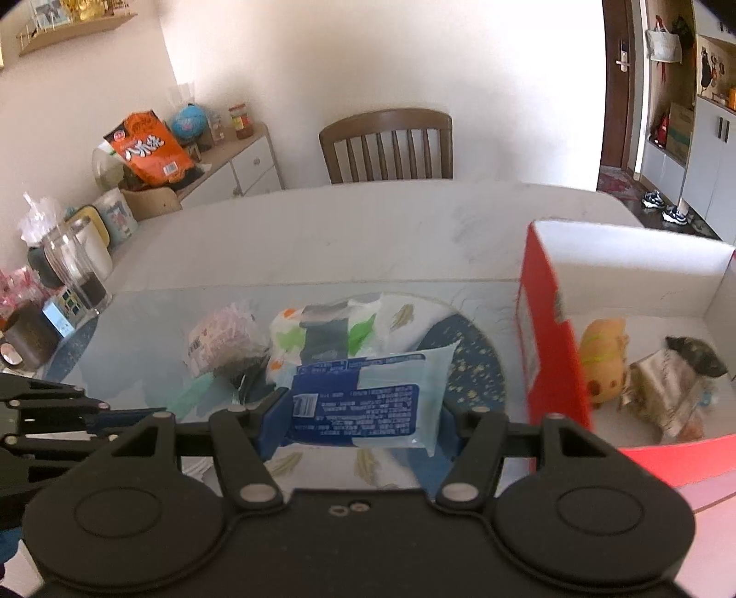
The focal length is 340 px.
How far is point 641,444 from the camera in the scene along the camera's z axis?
20.1cm

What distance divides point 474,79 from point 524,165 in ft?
1.238

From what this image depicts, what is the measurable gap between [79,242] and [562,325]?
748mm

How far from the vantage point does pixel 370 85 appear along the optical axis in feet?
3.287

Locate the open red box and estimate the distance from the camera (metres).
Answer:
[549, 349], 0.212 metres

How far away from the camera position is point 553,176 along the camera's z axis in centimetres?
109.2

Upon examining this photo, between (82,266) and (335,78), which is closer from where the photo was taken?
(82,266)

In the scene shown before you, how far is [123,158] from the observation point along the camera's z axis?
0.681 metres

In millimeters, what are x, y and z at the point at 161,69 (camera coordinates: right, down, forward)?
(-788, -971, 924)

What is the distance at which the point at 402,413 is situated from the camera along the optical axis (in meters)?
0.121

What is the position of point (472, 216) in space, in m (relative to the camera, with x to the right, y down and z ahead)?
(0.171, -0.148, 0.487)

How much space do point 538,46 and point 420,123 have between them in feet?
1.739

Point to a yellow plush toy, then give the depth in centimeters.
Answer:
(603, 359), 22.7 centimeters

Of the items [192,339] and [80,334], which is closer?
[192,339]

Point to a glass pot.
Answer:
(74, 267)

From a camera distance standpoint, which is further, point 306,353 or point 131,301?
point 131,301

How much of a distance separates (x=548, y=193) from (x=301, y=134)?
0.980 m

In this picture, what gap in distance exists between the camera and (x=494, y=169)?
1.139m

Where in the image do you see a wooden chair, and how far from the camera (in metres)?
(389, 121), 1.018 metres

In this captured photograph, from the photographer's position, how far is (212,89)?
41.38 inches

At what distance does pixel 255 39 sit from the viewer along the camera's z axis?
898 mm
